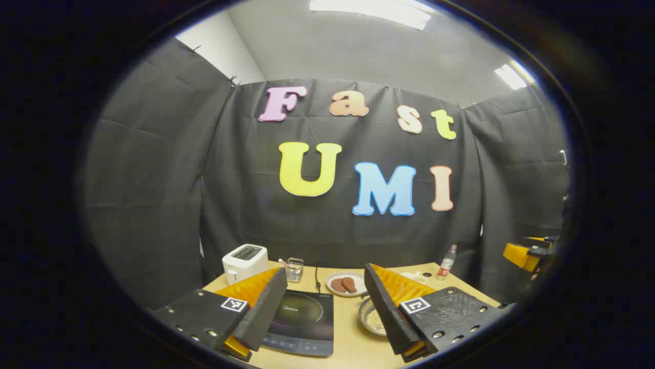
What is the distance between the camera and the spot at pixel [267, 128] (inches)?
36.5
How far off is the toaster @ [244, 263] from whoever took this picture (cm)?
50.1
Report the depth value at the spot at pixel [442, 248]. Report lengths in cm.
91.0
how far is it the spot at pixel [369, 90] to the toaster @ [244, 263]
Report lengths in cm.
136.5
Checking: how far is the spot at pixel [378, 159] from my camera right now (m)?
0.936
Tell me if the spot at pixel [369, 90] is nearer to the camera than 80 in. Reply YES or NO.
YES
